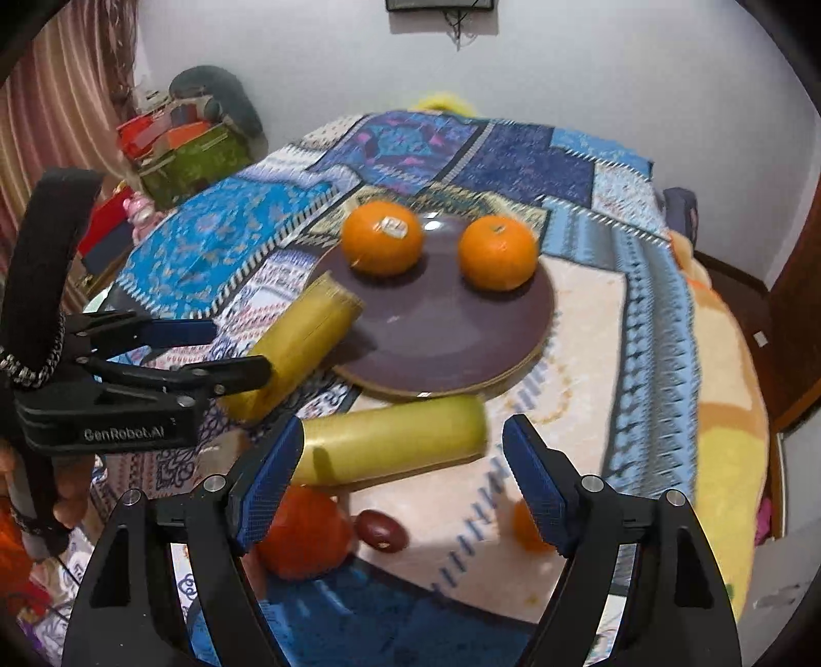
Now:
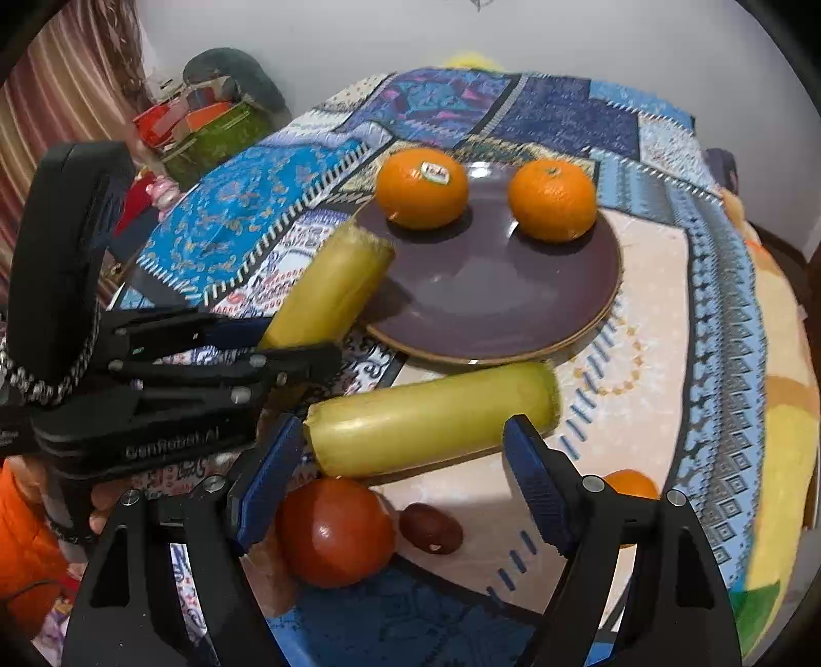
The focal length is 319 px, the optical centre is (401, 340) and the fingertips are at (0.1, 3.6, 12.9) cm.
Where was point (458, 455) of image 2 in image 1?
[403, 470]
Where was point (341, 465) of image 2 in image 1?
[306, 474]
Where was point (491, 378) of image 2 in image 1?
[432, 408]
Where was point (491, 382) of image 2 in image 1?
[431, 411]
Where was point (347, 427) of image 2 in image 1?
[311, 443]
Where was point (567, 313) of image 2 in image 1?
[502, 354]
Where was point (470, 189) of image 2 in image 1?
[425, 240]
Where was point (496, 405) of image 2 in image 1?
[435, 431]
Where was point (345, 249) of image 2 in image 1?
[317, 300]
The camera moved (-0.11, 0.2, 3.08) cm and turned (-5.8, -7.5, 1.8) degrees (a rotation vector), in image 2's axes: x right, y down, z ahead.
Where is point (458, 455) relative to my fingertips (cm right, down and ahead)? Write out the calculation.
In image 1: (403, 470)
Lens distortion: too large to triangulate
Depth: about 12.7 cm
Right of the camera: about 2.4 cm
Down from the camera: about 4.9 cm
From the fingertips = (right, down, depth) - fingertips = (2.4, 4.9, 12.7) - (0.1, 3.6, 12.9) = (2.3, 1.3, -0.2) cm
Is that point where the fingertips would close? maybe
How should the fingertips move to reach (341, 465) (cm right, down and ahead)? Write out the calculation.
In image 1: (306, 474)
Lens distortion: too large to triangulate
Depth: about 11.5 cm
Right of the camera: about -2.3 cm
Down from the camera: about 4.8 cm
From the fingertips = (right, down, depth) - fingertips = (-2.3, 4.8, 11.5) - (0.1, 3.6, 12.9) = (-2.4, 1.2, -1.4) cm
Is that point where the fingertips would close? maybe
